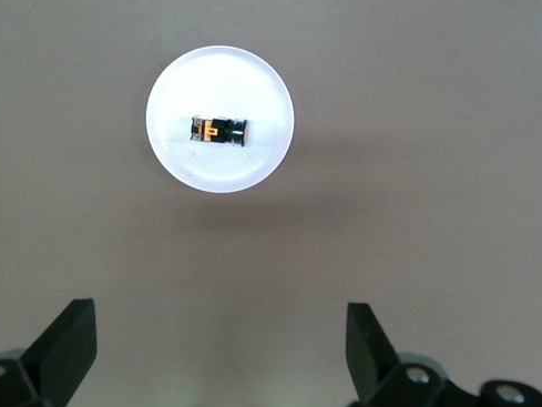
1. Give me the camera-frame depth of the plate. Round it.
54 cm
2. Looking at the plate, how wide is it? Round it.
18 cm
